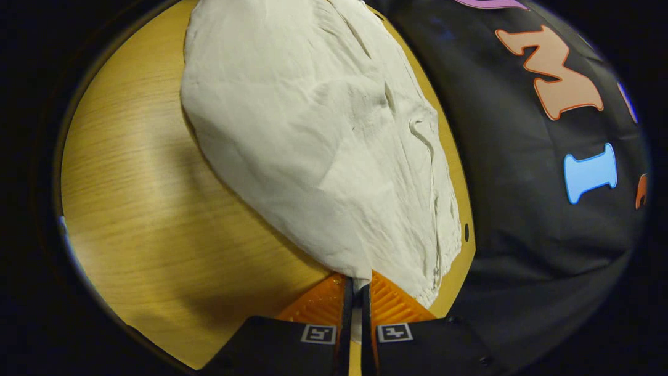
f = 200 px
<question>What's the distance to the point at (454, 93) from the camera position?
1) 134 cm 2) 51 cm 3) 32 cm 4) 83 cm</question>
<answer>2</answer>
<question>Am I right that the trousers near (315, 133) is closer to the camera than the black cloth wall near (513, 218), or not?
1) Yes 2) No</question>
<answer>1</answer>
<question>Tell which is farther away: the point at (438, 278) or the point at (502, 186).
1) the point at (438, 278) 2) the point at (502, 186)</question>
<answer>2</answer>
